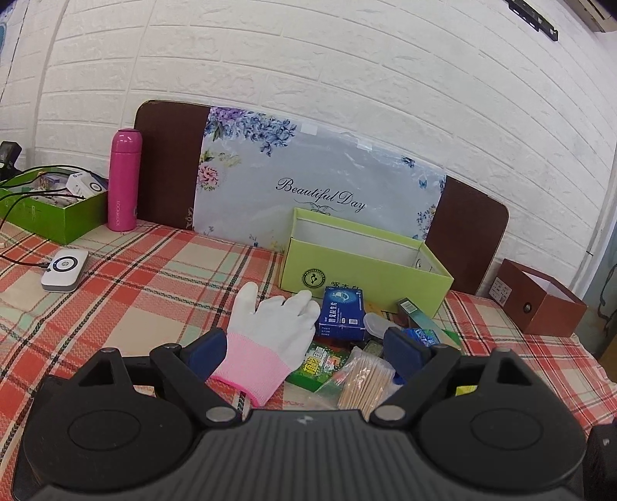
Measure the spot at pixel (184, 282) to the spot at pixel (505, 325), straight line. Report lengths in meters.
0.653 metres
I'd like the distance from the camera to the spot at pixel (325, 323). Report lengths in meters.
0.336 metres
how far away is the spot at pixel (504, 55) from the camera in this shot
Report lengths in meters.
0.410 metres
